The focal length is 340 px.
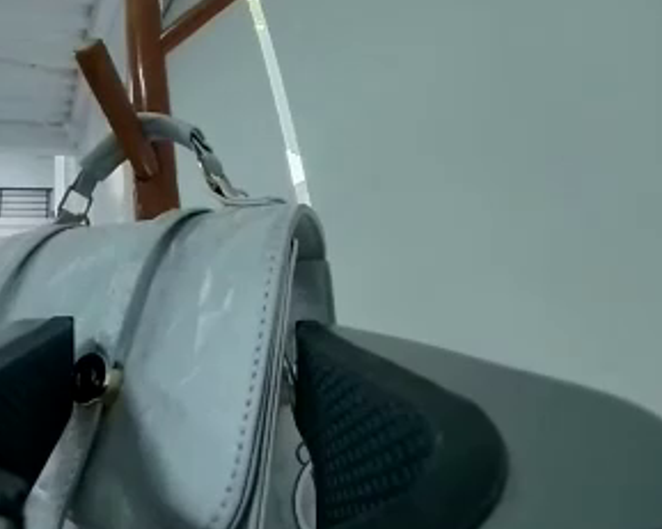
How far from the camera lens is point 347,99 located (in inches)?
26.01

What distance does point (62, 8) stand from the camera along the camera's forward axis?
116.5 centimetres

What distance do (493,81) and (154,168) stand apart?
510 millimetres

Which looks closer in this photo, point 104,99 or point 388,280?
point 104,99

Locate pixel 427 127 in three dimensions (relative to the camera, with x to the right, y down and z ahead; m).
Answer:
(0.167, -0.211, 0.567)

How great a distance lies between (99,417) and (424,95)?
609 millimetres

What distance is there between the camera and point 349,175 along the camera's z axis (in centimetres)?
68.9

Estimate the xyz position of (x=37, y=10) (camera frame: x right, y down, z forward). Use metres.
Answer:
(-1.557, -1.387, 1.090)

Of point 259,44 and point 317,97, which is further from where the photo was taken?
point 259,44

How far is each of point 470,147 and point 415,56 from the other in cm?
18.1

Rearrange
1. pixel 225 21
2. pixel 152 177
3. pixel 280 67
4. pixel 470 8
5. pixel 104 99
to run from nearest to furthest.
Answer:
pixel 104 99 → pixel 152 177 → pixel 470 8 → pixel 280 67 → pixel 225 21

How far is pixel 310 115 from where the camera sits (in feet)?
2.403

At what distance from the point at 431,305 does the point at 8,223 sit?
18.059 ft

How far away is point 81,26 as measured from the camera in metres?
1.359

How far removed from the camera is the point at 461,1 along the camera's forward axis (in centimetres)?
47.1

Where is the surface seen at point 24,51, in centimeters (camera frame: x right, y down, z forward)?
(-189.0, -129.9, 131.3)

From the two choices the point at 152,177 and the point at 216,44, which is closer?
the point at 152,177

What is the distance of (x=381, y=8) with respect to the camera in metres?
0.561

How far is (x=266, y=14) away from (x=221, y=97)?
1.014 feet

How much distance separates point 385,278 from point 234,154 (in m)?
0.565

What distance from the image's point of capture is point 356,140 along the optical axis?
0.665 meters

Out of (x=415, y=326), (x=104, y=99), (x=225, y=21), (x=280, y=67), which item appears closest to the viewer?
(x=104, y=99)

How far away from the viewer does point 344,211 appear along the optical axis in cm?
71.1
